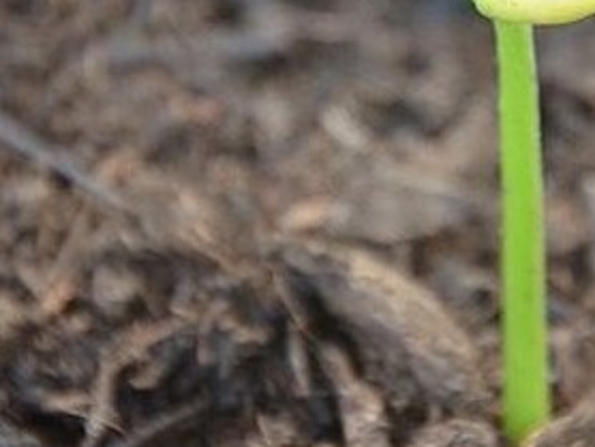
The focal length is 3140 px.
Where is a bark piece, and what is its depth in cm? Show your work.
Pixel: (394, 330)
Endpoints: (296, 244), (482, 411)
Size in pixels = √((482 − 296)² + (411 − 244)²) = 250 px
True size ≈ 3.2 cm
Distance = focal length × true size ÷ size in pixels = 3140 × 3.2 ÷ 250 = 40.2 cm
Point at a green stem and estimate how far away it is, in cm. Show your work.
Pixel: (521, 236)
Endpoints: (516, 26), (525, 437)
Size in pixels = √((525 − 516)² + (437 − 26)²) = 411 px
True size ≈ 4.9 cm
Distance = focal length × true size ÷ size in pixels = 3140 × 4.9 ÷ 411 = 37.4 cm
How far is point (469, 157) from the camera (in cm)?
45.9
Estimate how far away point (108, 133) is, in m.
0.453
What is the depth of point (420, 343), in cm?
40.4
